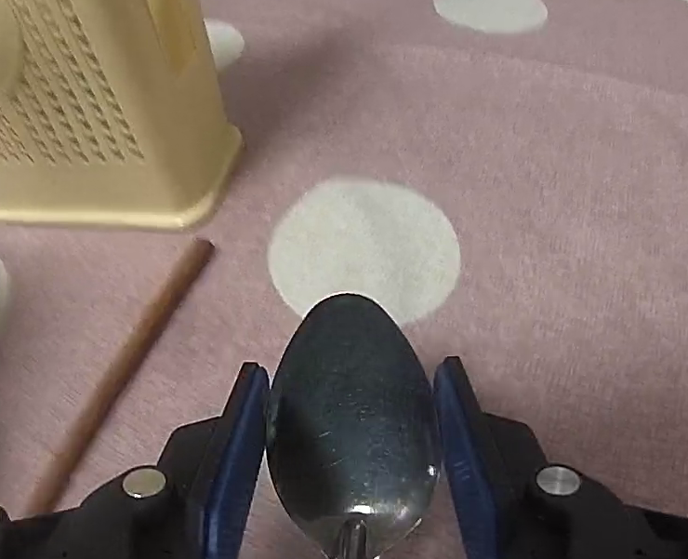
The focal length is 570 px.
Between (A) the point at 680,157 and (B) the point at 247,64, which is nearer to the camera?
(A) the point at 680,157

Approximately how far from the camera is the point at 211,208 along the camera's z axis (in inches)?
8.78

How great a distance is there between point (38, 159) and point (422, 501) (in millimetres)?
194

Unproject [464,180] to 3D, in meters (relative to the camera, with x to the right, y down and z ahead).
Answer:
(0.047, -0.038, 0.217)

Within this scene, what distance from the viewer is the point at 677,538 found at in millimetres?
68

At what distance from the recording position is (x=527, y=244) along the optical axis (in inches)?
7.64

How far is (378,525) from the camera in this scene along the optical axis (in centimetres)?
10.2

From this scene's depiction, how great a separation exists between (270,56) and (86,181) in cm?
13.5

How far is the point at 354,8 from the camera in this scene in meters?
0.32

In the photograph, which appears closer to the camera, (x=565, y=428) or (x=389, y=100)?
(x=565, y=428)

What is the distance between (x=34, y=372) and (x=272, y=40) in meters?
0.22

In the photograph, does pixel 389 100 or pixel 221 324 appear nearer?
pixel 221 324

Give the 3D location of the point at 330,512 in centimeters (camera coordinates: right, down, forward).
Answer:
(-0.3, 4.5, 10.4)

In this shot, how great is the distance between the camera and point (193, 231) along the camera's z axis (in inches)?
8.66

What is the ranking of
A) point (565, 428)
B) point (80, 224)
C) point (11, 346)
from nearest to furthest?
point (565, 428), point (11, 346), point (80, 224)

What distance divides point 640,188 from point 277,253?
5.66 inches

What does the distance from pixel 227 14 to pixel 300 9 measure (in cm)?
5.1

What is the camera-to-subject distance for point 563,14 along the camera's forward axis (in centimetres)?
29.0

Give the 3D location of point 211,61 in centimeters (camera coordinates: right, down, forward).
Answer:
(-5.4, -8.7, 21.5)

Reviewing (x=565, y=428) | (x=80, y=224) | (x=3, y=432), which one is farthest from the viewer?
(x=80, y=224)

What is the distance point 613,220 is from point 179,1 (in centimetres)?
17.8

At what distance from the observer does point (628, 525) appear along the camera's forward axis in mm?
67

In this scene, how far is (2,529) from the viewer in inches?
2.62
